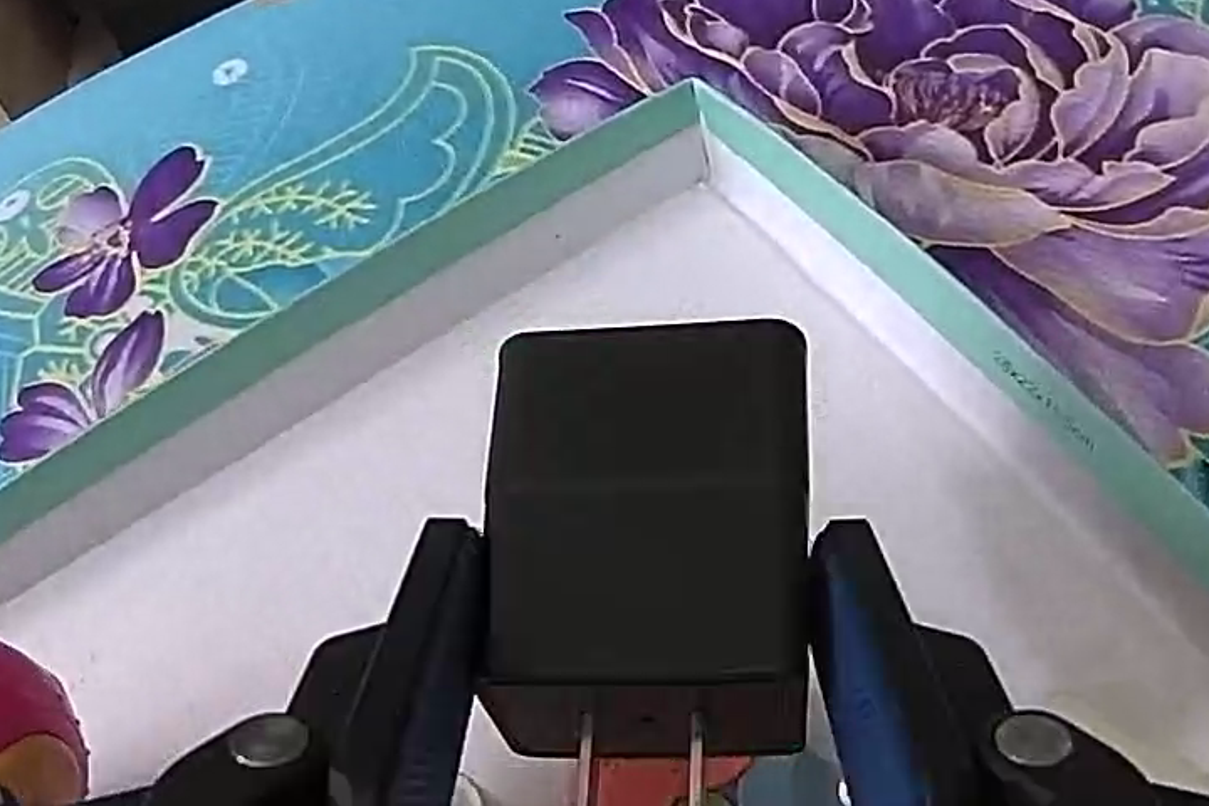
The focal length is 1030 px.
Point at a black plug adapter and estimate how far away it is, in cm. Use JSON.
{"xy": [645, 491], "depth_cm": 11.7}
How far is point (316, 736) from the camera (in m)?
0.078
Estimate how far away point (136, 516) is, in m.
0.225
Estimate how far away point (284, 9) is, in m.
0.346
